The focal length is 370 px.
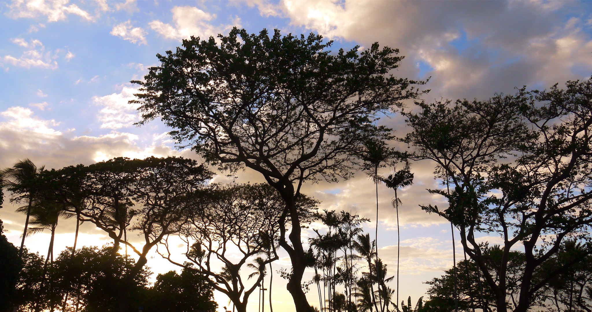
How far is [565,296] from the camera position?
34.9 metres

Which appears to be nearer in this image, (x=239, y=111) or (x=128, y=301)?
(x=239, y=111)

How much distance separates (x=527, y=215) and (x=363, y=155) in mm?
10358

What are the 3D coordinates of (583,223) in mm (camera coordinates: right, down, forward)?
(15913, 3701, 20484)

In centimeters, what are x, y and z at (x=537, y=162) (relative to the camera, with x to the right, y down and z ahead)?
(1402, 39, 2148)

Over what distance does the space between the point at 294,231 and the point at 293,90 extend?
755 centimetres

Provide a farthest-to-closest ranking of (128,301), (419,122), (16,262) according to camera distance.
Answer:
(128,301) → (419,122) → (16,262)

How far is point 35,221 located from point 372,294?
101 ft

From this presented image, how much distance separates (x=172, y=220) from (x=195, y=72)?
14.9m

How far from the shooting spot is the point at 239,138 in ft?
65.7

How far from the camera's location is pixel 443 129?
20844 millimetres

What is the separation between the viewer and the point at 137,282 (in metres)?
29.9

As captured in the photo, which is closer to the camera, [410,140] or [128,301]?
[410,140]

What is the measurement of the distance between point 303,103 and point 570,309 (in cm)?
3113

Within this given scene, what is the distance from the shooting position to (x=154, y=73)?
18.0 meters

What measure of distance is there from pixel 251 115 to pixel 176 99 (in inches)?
148

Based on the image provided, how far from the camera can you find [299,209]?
3033 cm

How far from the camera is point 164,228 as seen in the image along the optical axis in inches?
1123

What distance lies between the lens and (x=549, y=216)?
2044 centimetres

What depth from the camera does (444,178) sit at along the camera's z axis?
76.0ft

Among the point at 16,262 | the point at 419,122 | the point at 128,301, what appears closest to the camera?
the point at 16,262

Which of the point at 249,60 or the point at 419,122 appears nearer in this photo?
the point at 249,60

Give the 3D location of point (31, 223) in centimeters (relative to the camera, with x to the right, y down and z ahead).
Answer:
(-2317, 595, 3250)
